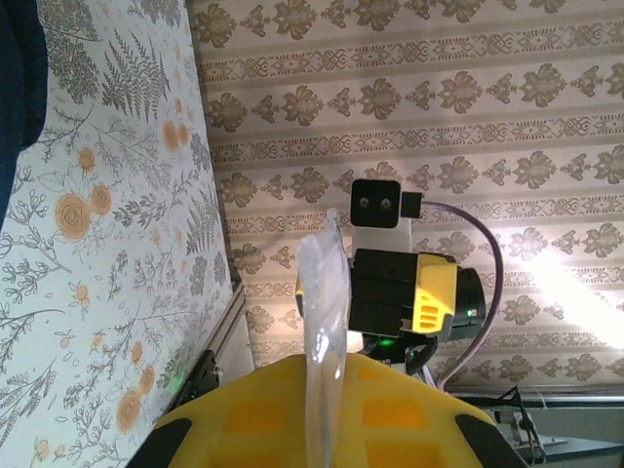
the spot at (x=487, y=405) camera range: 0.775 m
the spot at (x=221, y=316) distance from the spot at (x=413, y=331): 0.459 m
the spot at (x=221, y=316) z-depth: 0.655 m
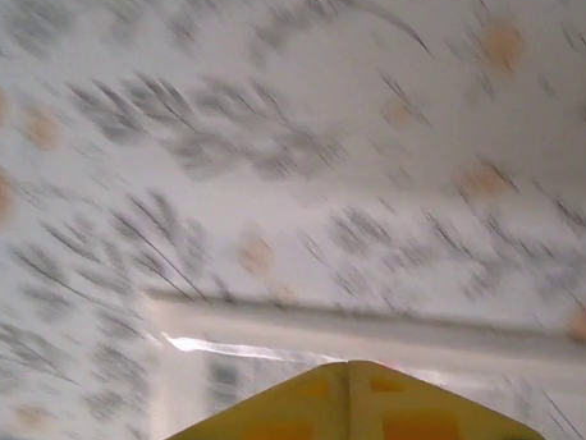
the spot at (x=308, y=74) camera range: 0.177 m
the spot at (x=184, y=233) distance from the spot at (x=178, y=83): 0.057 m
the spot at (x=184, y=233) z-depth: 0.201 m
